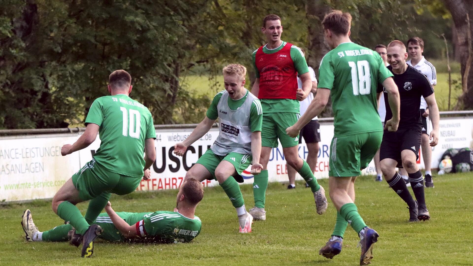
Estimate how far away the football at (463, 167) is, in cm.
2760.9
